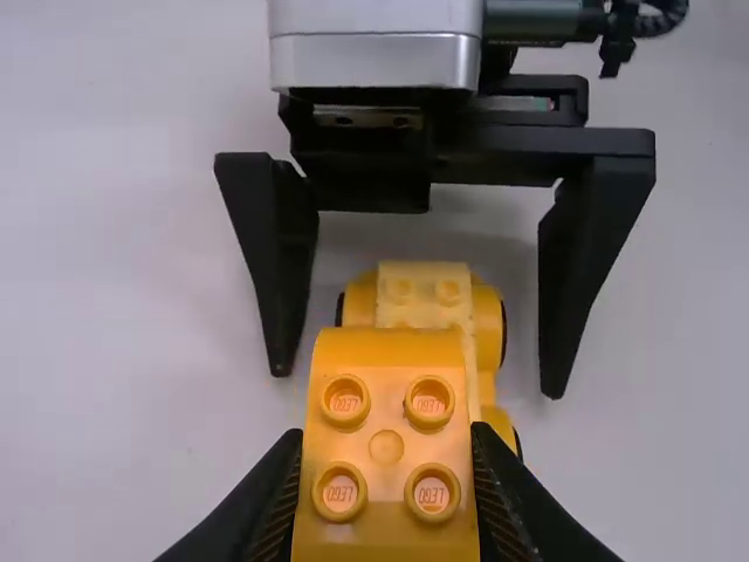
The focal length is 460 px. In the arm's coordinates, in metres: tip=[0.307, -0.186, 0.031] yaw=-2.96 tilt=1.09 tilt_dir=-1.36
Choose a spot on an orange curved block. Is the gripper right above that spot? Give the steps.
Orange curved block: at (386, 439)
Going straight down, the gripper lands at: (386, 451)
Offset right in the picture ≈ 0.001 m
Offset up in the picture ≈ -0.001 m
Picture right, in the arm's axes = (cos(yaw), sin(yaw)) = (cos(-2.96), sin(-2.96)) = (-0.984, -0.181)
Picture up, in the arm's axes = (-sin(yaw), cos(yaw)) = (0.181, -0.984)
Move = offset right × picture right + offset up × picture up = 0.001 × (-0.984, -0.181) + (-0.001) × (0.181, -0.984) = (-0.001, 0.001) m
Target = tip + move = (0.307, -0.186) + (-0.001, 0.001) = (0.306, -0.185) m
Distance to move = √((-0.001)² + 0.001²) = 0.001 m
Lined up (within 0.02 m)? 0.001 < 0.02, so yes
